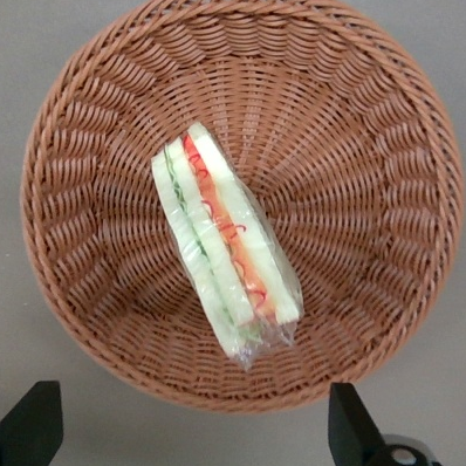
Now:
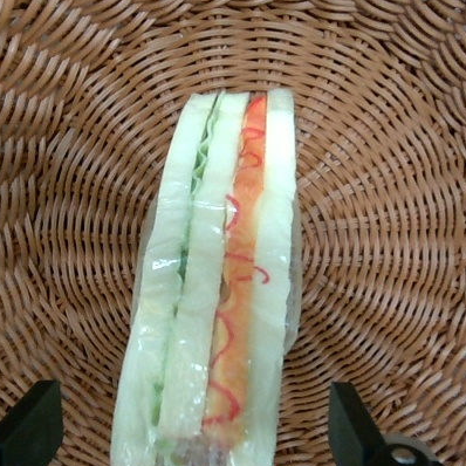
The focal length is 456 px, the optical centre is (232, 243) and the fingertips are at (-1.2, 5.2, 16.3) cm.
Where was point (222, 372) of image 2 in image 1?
[249, 284]
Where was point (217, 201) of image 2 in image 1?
[198, 207]
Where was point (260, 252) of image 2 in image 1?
[234, 217]
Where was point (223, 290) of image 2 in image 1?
[228, 248]
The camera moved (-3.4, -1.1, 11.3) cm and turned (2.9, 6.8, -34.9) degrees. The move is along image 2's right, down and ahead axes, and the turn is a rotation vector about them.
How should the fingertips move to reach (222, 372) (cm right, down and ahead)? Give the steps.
Same point in image 1: (249, 284)
Lens distortion: small
Corrected for the turn = (249, 284) rotated by (-2.9, -6.8, 34.9) degrees = (164, 293)
Parallax in y = 293 − 372 = -79 px
Pixels from centre = 293 − 243 = 50 px
Depth = (focal length × move down − pixels from centre × move ahead) / parallax = (456 × (-1.1) − 50 × 11.3) / (-79) = (-501.6 − 565) / (-79) = -1066.6 / (-79) = 13.5 cm
Right of the camera = (x − centre x) × depth / focal length = (222 − 232) × 13.5 / 456 = -0.3 cm
Down from the camera = (y − centre y) × depth / focal length = (372 − 243) × 13.5 / 456 = 3.8 cm
From the fingertips = (right, down, depth) − fingertips = (-0.3, 3.8, 13.5) − (-1.2, 5.2, 16.3) = (0.9, -1.4, -2.8) cm
Between the fingers? no
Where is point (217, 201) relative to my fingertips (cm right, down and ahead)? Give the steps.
Same point in image 1: (198, 207)
Lens distortion: small
Corrected for the turn = (198, 207) rotated by (-2.9, -6.8, 34.9) degrees = (167, 199)
Parallax in x = 167 − 217 = -50 px
Pixels from centre = 167 − 232 = -65 px
Depth = (focal length × move right − pixels from centre × move ahead) / parallax = (456 × (-3.4) − (-65) × 11.3) / (-50) = (-1550.4 − (-734.5)) / (-50) = -815.9 / (-50) = 16.3 cm
Right of the camera = (x − centre x) × depth / focal length = (217 − 232) × 16.3 / 456 = -0.5 cm
Down from the camera = (y − centre y) × depth / focal length = (201 − 243) × 16.3 / 456 = -1.5 cm
From the fingertips = (right, down, depth) − fingertips = (-0.5, -1.5, 16.3) − (-1.2, 5.2, 16.3) = (0.7, -6.7, 0.0) cm
Between the fingers? no
